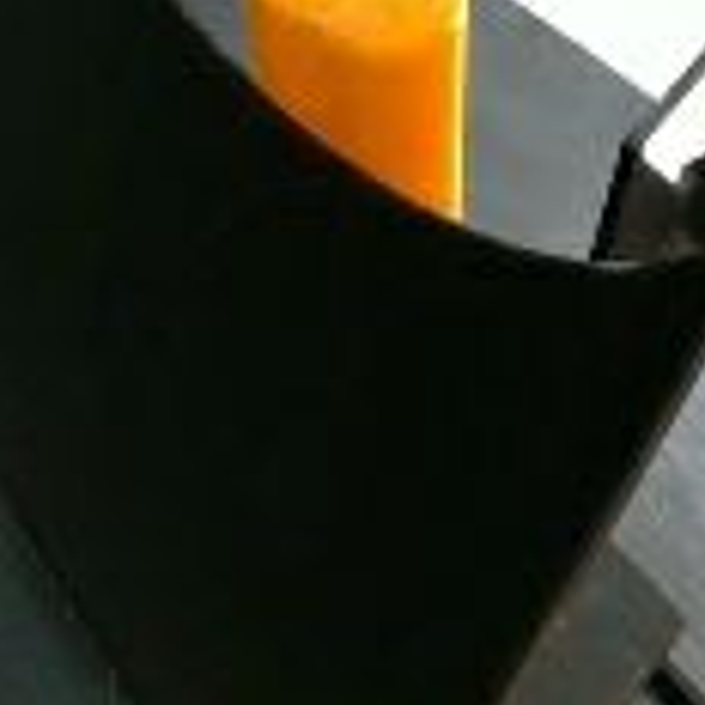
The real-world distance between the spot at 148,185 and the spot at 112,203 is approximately 7 mm.
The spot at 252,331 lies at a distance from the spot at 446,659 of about 38 mm.
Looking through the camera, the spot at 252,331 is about 119 mm away.
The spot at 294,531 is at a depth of 113 mm.
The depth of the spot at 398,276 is 110 mm.
